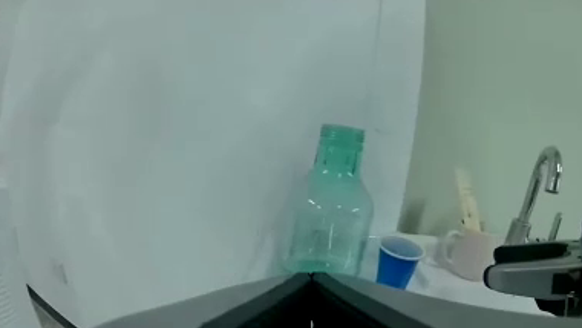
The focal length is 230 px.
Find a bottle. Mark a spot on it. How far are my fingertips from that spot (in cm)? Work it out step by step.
Where the fingertips would meet: pixel (324, 267), depth ≈ 11.0 cm
Bottle: pixel (331, 204), depth ≈ 30.6 cm
Ahead = object depth - fingertip depth = 30.6 - 11.0 = 19.6 cm
Right of the fingertips ≈ 2.3 cm
Down from the fingertips ≈ 0.6 cm
Total distance = sqrt(ahead^2 + right^2 + down^2) = sqrt(19.6^2 + 2.3^2 + 0.6^2) = 19.7 cm
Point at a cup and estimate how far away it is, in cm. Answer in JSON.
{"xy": [398, 262], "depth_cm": 31.9}
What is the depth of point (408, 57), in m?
0.411
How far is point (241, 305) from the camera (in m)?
0.073
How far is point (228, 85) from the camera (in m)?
0.451
